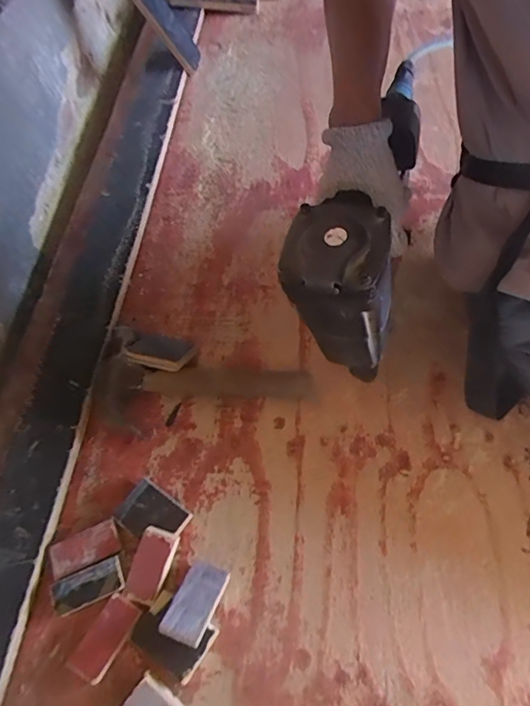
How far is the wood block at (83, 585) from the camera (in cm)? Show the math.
Edge pixels: (52, 602), (122, 571)
True span across the view ≈ 7.1 cm
Span in the image = √((122 − 52)² + (602 − 571)²) = 77 px
Focal length ≈ 460 px
Depth = focal length × true span / span in the image = 460 × 7.1 / 77 = 42.4 cm
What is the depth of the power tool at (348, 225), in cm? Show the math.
Edge pixels: (407, 58), (354, 376)
True span across the view ≈ 30.8 cm
Span in the image = √((407 − 354)² + (376 − 58)²) = 322 px
Depth = focal length × true span / span in the image = 460 × 30.8 / 322 = 44.0 cm
